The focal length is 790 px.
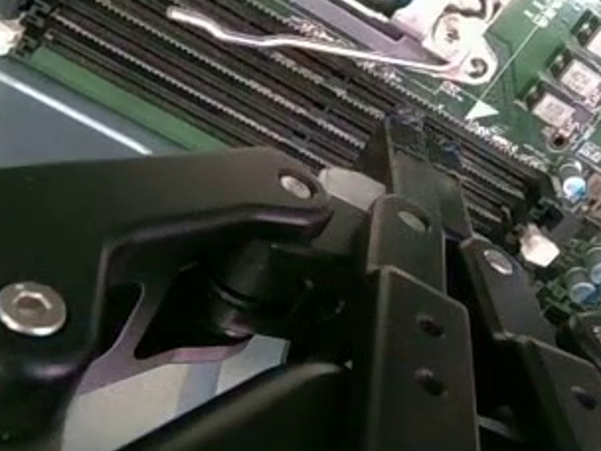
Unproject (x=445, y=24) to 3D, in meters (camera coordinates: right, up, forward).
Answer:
(0.035, 0.048, 0.187)

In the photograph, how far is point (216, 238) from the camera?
0.328ft

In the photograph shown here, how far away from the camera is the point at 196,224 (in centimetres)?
9.6

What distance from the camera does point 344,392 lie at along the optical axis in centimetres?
8.5

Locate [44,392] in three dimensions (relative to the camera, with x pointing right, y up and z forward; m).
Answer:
(-0.023, -0.015, 0.071)

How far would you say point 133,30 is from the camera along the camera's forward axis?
0.652 feet

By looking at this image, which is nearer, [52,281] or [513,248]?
[52,281]

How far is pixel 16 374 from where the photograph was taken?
0.224 feet

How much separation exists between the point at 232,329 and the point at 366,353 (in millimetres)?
30

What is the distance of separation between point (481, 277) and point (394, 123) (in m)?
0.050

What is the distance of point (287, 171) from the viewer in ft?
0.377

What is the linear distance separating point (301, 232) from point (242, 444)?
1.57 inches

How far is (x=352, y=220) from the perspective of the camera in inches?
4.74

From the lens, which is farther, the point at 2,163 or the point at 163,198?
the point at 2,163

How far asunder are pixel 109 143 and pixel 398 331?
0.458 ft

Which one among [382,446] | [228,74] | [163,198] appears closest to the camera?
[382,446]

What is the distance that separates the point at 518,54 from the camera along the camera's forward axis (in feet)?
0.642

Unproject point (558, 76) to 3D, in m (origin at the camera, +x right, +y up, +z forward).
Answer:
(0.064, 0.037, 0.192)

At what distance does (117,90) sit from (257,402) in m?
0.148

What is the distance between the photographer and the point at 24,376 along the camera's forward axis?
6.9 centimetres

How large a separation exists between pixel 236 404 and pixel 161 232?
2.4 centimetres

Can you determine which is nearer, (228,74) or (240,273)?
(240,273)

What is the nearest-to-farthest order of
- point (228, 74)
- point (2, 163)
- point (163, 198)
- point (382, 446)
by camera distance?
point (382, 446) → point (163, 198) → point (2, 163) → point (228, 74)
